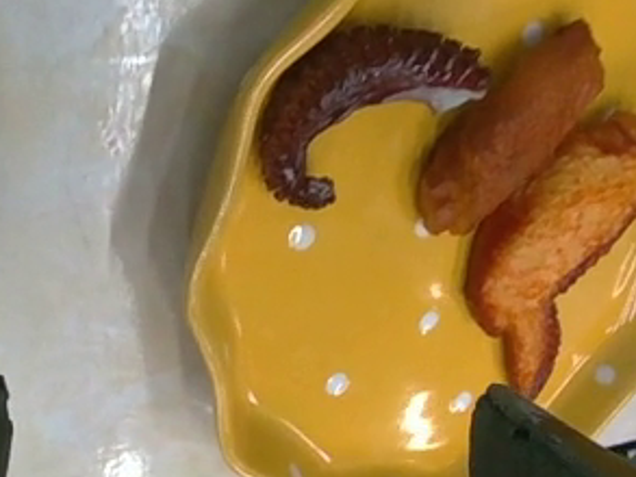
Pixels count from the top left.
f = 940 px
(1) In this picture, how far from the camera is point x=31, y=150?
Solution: roughly 21.0 centimetres
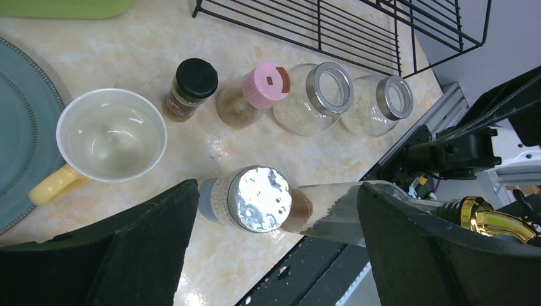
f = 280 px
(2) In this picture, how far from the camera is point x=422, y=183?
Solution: roughly 58.2 centimetres
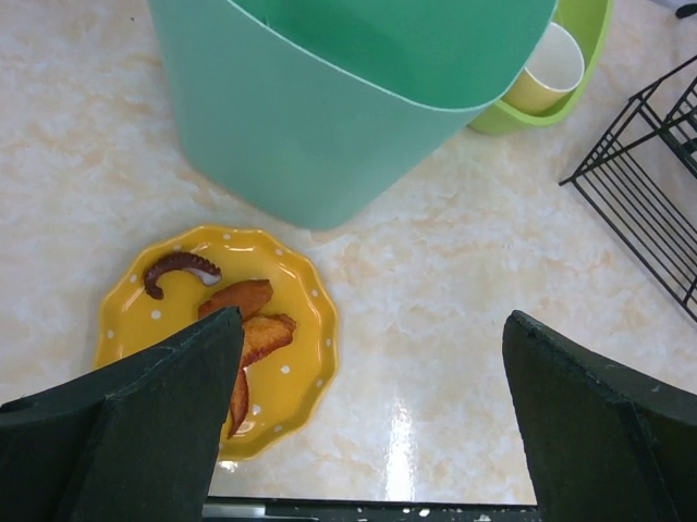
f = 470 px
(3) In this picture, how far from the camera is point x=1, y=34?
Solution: roughly 41.8 centimetres
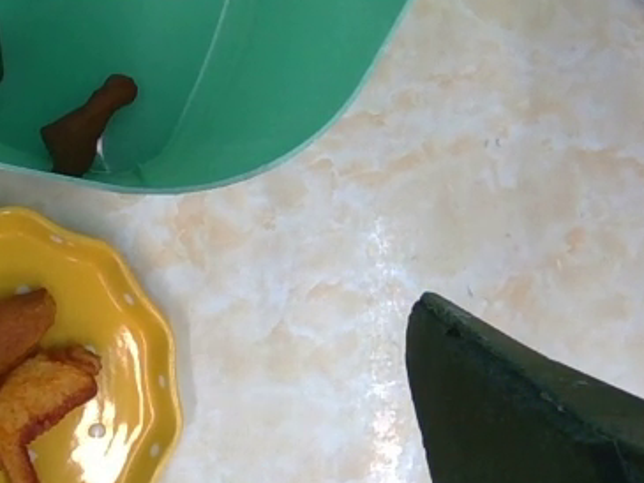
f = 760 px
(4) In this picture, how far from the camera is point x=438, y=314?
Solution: roughly 13.6 centimetres
